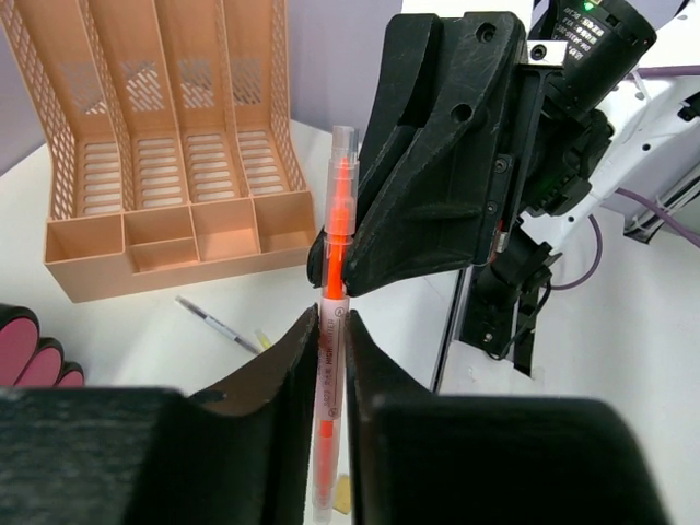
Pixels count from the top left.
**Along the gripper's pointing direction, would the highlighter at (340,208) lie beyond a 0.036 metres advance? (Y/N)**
N

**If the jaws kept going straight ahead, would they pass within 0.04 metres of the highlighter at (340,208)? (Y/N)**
Y

